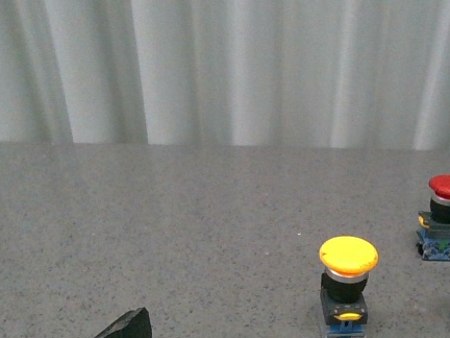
Which would a vertical shutter slit moving right-to-left across the frame expose first, the yellow button at (350, 256) or the red-capped button at (449, 187)?
Answer: The red-capped button.
If I'm facing the camera, should I look to my right or left of the red-capped button at (449, 187) to find the yellow button at (350, 256)?
Answer: Right.
Suppose you tipped the photo onto its side so its top edge faced right. Which of the yellow button at (350, 256) or the red-capped button at (449, 187) would sit nearer the right edge?
Answer: The red-capped button.
